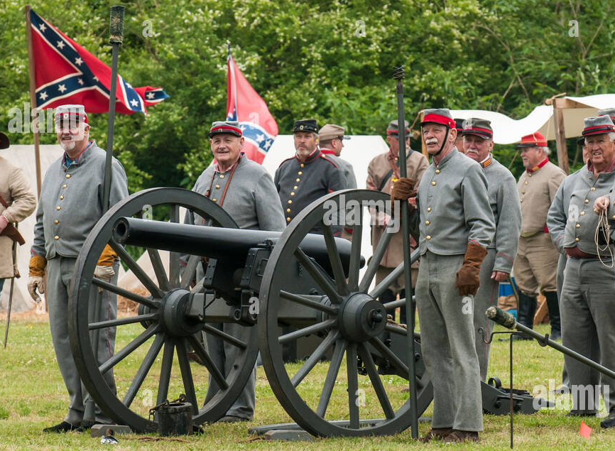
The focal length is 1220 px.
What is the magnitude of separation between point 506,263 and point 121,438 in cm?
258

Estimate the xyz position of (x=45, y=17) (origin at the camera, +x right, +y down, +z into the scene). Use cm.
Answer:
(-427, -340, 2023)

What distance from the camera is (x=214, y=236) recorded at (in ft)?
22.0

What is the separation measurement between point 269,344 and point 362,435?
846mm

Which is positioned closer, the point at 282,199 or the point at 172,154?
the point at 282,199

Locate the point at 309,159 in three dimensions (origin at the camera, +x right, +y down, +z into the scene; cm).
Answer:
(2, -56, 1044)

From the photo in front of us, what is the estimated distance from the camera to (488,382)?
26.2ft

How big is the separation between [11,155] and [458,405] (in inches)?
416

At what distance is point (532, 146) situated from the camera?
34.5ft

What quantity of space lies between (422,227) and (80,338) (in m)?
1.94

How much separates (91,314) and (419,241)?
1.95 m

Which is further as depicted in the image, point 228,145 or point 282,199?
point 282,199

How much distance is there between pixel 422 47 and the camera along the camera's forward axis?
70.5 ft

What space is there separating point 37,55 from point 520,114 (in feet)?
37.1

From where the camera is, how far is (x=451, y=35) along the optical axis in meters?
21.2

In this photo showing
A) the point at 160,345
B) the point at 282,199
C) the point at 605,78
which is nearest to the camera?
the point at 160,345

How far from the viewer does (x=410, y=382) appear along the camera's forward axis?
22.2 feet

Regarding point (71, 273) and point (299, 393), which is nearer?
point (71, 273)

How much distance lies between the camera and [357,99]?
785 inches

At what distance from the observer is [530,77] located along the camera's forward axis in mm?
21491

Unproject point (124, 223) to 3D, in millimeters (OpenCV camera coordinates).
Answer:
(-979, -11, 6598)

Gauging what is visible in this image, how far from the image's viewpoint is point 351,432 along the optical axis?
6664 mm

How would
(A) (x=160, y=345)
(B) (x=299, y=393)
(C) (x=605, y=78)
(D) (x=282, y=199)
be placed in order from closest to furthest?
(A) (x=160, y=345) < (B) (x=299, y=393) < (D) (x=282, y=199) < (C) (x=605, y=78)
